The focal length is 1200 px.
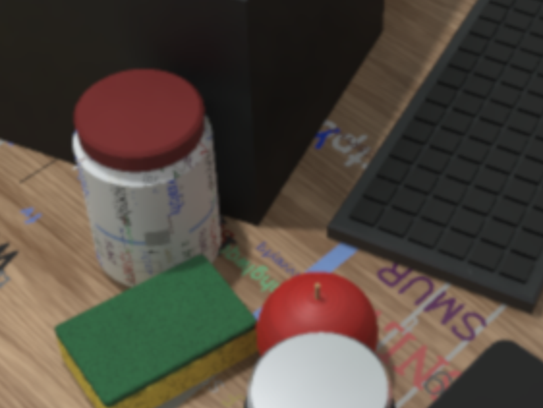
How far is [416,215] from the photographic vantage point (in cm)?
70.5

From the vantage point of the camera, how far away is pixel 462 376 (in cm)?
63.6

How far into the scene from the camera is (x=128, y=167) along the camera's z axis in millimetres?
616

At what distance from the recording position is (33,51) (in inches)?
27.51

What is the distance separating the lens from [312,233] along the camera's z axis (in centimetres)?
71.8

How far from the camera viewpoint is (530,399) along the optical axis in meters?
0.624

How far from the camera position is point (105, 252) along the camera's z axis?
2.223 ft
